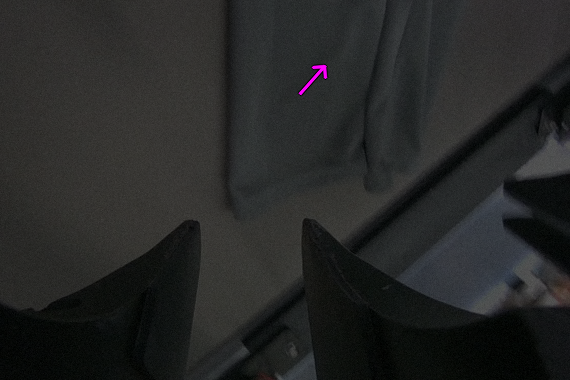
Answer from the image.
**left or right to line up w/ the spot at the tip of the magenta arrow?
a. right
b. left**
a

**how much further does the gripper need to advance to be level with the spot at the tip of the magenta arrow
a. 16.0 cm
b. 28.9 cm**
a

